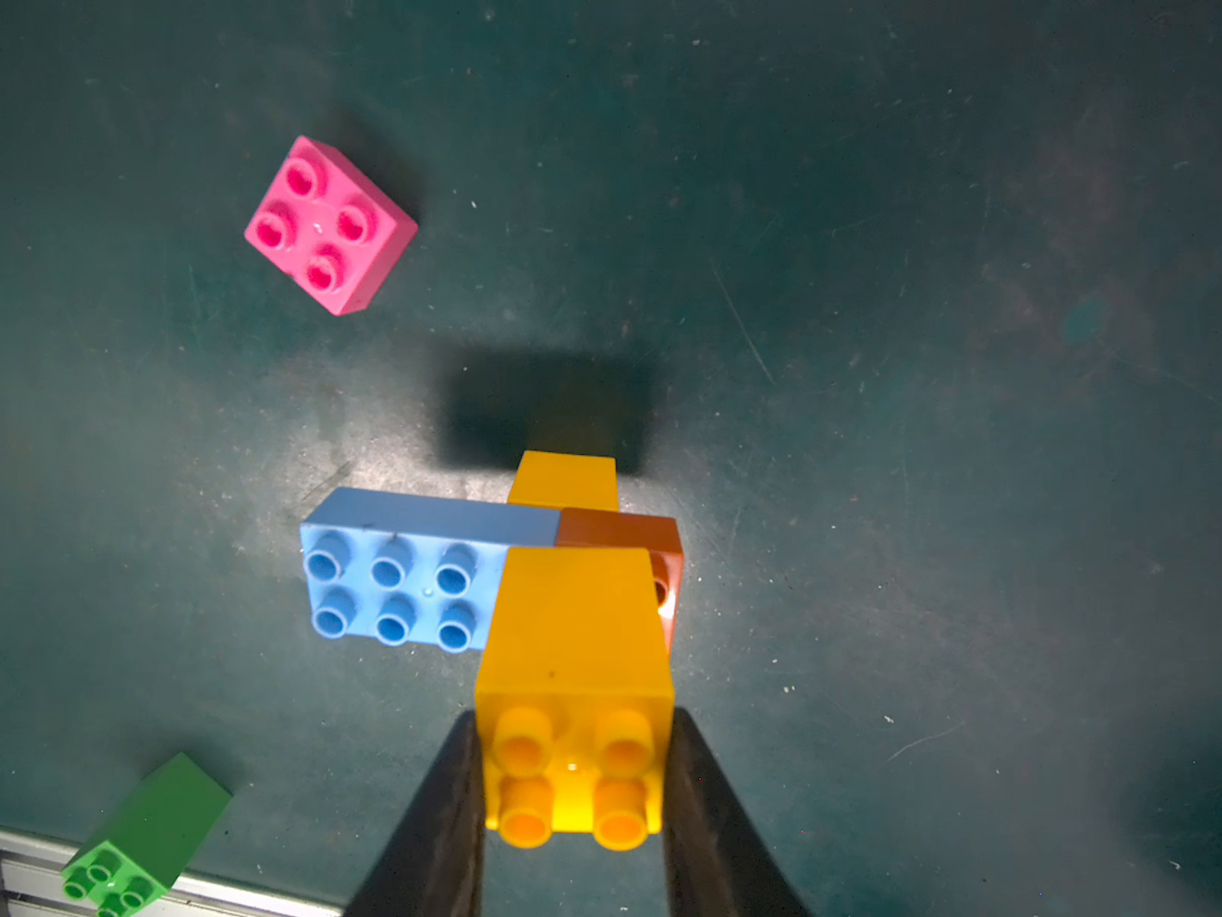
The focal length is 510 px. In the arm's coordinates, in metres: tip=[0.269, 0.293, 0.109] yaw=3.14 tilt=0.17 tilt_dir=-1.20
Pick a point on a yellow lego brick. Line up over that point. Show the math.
Yellow lego brick: pixel (576, 692)
Where the gripper would land: (562, 744)
Error right in the image ≈ 0.003 m
Error up in the image ≈ 0.019 m
Image right, in the arm's axes = (cos(yaw), sin(yaw)) = (cos(3.14), sin(3.14)) = (-1.000, 0.002)
Image up, in the arm's axes = (-sin(yaw), cos(yaw)) = (-0.002, -1.000)
Move = error right × image right + error up × image up = 0.003 × (-1.000, 0.002) + 0.019 × (-0.002, -1.000) = (-0.003, -0.019) m
Target = tip + move = (0.269, 0.293) + (-0.003, -0.019) = (0.266, 0.274) m
Length of the move = √((-0.003)² + (-0.019)²) = 0.019 m
Lined up before moving (within 0.02 m)? 0.019 < 0.02, so yes
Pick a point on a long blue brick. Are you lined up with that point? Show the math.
Long blue brick: pixel (403, 558)
Where the gripper would land: (562, 744)
Error right in the image ≈ -0.041 m
Error up in the image ≈ 0.015 m
Image right, in the arm's axes = (cos(yaw), sin(yaw)) = (cos(3.14), sin(3.14)) = (-1.000, 0.002)
Image up, in the arm's axes = (-sin(yaw), cos(yaw)) = (-0.002, -1.000)
Move = error right × image right + error up × image up = -0.041 × (-1.000, 0.002) + 0.015 × (-0.002, -1.000) = (0.041, -0.015) m
Target = tip + move = (0.269, 0.293) + (0.041, -0.015) = (0.310, 0.278) m
Length of the move = √(0.041² + (-0.015)²) = 0.044 m
Lined up (within 0.02 m)? 0.044 ≥ 0.02, so no
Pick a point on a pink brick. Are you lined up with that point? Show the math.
Pink brick: pixel (327, 227)
Where the gripper would land: (562, 744)
Error right in the image ≈ -0.071 m
Error up in the image ≈ 0.090 m
Image right, in the arm's axes = (cos(yaw), sin(yaw)) = (cos(3.14), sin(3.14)) = (-1.000, 0.002)
Image up, in the arm's axes = (-sin(yaw), cos(yaw)) = (-0.002, -1.000)
Move = error right × image right + error up × image up = -0.071 × (-1.000, 0.002) + 0.090 × (-0.002, -1.000) = (0.071, -0.090) m
Target = tip + move = (0.269, 0.293) + (0.071, -0.090) = (0.340, 0.203) m
Length of the move = √(0.071² + (-0.090)²) = 0.115 m
Lined up (within 0.02 m)? 0.115 ≥ 0.02, so no
